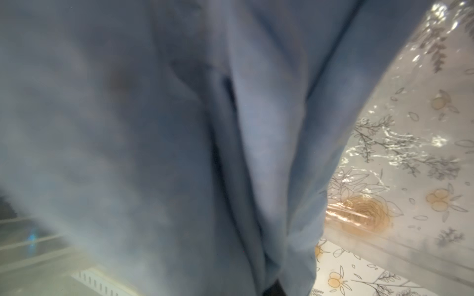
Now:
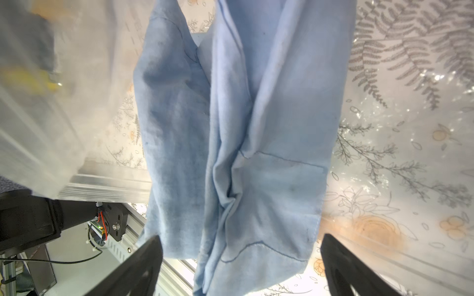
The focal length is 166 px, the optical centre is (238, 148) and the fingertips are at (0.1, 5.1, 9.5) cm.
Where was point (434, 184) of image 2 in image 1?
[426, 158]
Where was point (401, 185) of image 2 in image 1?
[393, 161]
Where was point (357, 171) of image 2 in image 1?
[348, 148]
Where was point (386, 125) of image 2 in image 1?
[384, 93]
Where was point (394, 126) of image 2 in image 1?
[392, 94]
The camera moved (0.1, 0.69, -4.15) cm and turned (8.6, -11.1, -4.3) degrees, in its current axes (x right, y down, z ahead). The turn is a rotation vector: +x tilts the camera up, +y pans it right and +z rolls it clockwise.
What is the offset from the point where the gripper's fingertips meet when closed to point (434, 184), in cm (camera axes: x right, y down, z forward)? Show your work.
Same point in image 1: (426, 158)
Lens distortion: small
Corrected for the turn = (426, 158) rotated by (-8.6, 11.1, 4.3) degrees = (528, 212)
Shift in x = 528 - 434 = 94 px
Pixels from centre = 528 - 238 = 290 px
Depth = (focal length · move right - pixels from centre · move ahead) / shift = (166 · 0.1 - 290 · (-4.15)) / 94 = (16.6 - (-1203.5)) / 94 = 1220.1 / 94 = 13.0 cm
Right of the camera ≈ 15.5 cm
Down from the camera ≈ 2.6 cm
Offset = (right, down, depth) - fingertips = (15.5, 2.6, 13.0) - (0.1, 5.1, 9.5) = (15.4, -2.5, 3.5) cm
Between the fingers? no
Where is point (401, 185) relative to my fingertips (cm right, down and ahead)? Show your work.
Same point in image 1: (393, 161)
Lens distortion: small
Corrected for the turn = (393, 161) rotated by (-8.6, 11.1, 4.3) degrees = (472, 210)
Shift in x = 472 - 401 = 71 px
Pixels from centre = 472 - 238 = 234 px
Depth = (focal length · move right - pixels from centre · move ahead) / shift = (166 · 0.1 - 234 · (-4.15)) / 71 = (16.6 - (-971.1)) / 71 = 987.7 / 71 = 13.9 cm
Right of the camera ≈ 13.7 cm
Down from the camera ≈ 2.8 cm
Offset = (right, down, depth) - fingertips = (13.7, 2.8, 13.9) - (0.1, 5.1, 9.5) = (13.6, -2.3, 4.4) cm
Between the fingers? no
